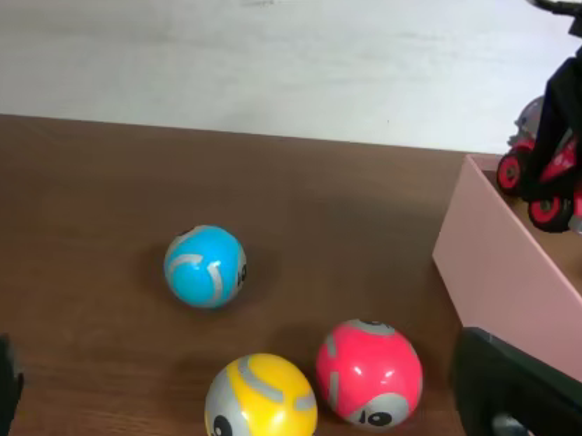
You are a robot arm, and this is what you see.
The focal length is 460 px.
Input: Is the gripper going to be short of the yellow ball at (x=260, y=411) even after moving 5 centimetres in the direction it points?
[1] No
[2] Yes
Output: 2
Input: The yellow ball at (x=260, y=411) - right of the hand or not?
[1] Yes
[2] No
Output: 1
